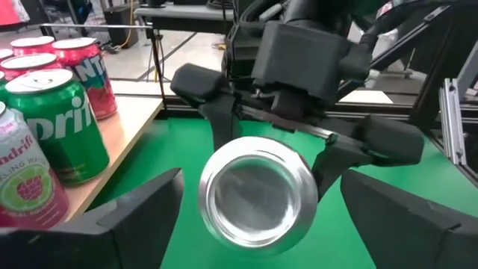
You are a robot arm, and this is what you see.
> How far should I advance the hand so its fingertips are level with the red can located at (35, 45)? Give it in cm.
27.6 cm.
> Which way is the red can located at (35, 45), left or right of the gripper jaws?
Left.
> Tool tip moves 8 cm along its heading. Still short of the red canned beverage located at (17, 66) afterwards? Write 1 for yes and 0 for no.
1
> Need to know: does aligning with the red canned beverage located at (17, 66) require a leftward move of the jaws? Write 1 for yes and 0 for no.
1
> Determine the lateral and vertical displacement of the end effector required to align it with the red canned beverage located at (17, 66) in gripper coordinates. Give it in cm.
26.8 cm left, then 3.8 cm up.
